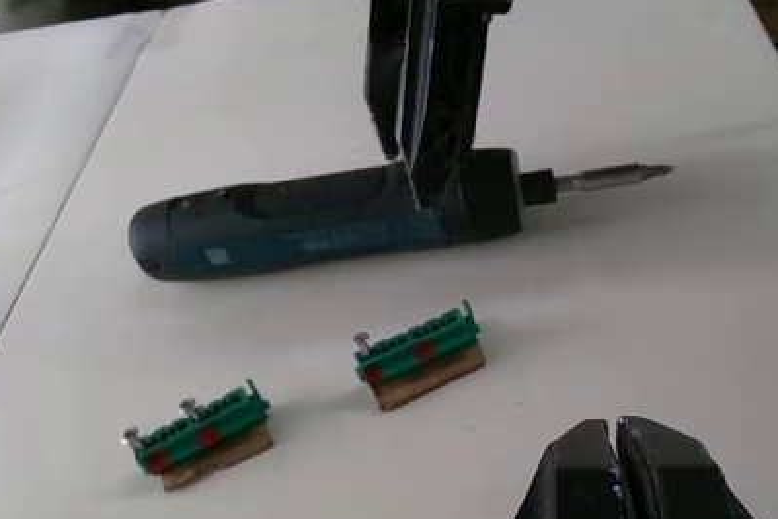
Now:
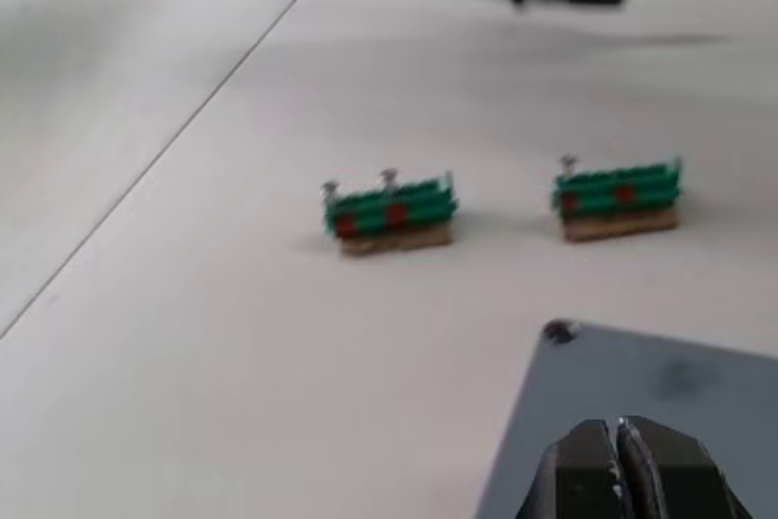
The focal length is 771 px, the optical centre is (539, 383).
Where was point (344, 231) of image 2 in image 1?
[160, 468]
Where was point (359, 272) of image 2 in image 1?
[183, 504]
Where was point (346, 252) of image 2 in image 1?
[167, 487]
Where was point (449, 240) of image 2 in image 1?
[270, 443]
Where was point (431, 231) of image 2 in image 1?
[251, 438]
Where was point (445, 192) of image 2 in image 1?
[252, 396]
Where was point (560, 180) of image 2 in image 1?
[360, 356]
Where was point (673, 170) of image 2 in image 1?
[466, 313]
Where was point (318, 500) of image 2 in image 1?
out of view
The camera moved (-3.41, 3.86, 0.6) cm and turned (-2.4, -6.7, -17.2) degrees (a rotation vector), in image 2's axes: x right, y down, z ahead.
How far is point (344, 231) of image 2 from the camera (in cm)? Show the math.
In image 1: (160, 468)
Lens distortion: small
Corrected for the turn = (160, 468) rotated by (2.4, 6.7, 17.2) degrees = (262, 336)
Parallax in y = 336 − 231 = 105 px
Pixels from centre = 336 − 383 = -47 px
Depth = (focal length × move down − pixels from centre × move ahead) ÷ parallax = (771 × 3.86 − (-47) × 0.6) ÷ 105 = (2976.06 − (-28.2)) ÷ 105 = 3004.26 ÷ 105 = 28.6 cm
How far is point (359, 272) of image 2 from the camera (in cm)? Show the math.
In image 1: (183, 504)
Lens distortion: small
Corrected for the turn = (183, 504) rotated by (2.4, 6.7, 17.2) degrees = (273, 375)
Parallax in y = 375 − 272 = 103 px
Pixels from centre = 375 − 383 = -8 px
Depth = (focal length × move down − pixels from centre × move ahead) ÷ parallax = (771 × 3.86 − (-8) × 0.6) ÷ 103 = (2976.06 − (-4.8)) ÷ 103 = 2980.86 ÷ 103 = 28.9 cm
